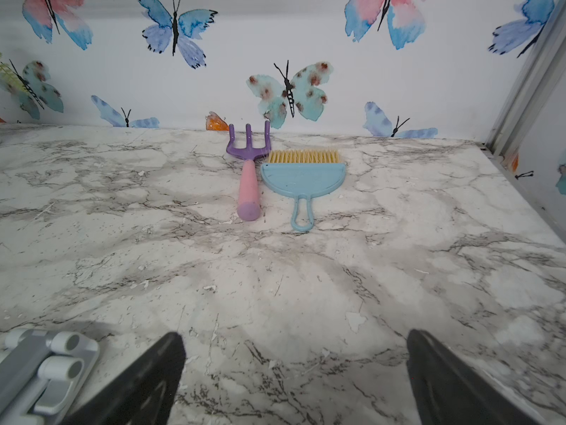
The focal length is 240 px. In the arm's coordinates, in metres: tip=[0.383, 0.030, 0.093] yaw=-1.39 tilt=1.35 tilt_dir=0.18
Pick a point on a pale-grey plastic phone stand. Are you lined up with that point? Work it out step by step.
Pale-grey plastic phone stand: pixel (32, 378)
Where the gripper would land if lowered vertically: (291, 412)
Gap right in the picture ≈ -0.171 m
Gap up in the picture ≈ 0.013 m
Picture right, in the arm's axes = (cos(yaw), sin(yaw)) = (cos(-1.39), sin(-1.39)) = (0.180, -0.984)
Picture up, in the arm's axes = (-sin(yaw), cos(yaw)) = (0.984, 0.180)
Move = gap right × picture right + gap up × picture up = -0.171 × (0.180, -0.984) + 0.013 × (0.984, 0.180) = (-0.018, 0.171) m
Target = tip + move = (0.383, 0.030) + (-0.018, 0.171) = (0.365, 0.201) m
Distance to move = √((-0.018)² + 0.171²) = 0.172 m
Lined up (within 0.02 m)? 0.172 ≥ 0.02, so no
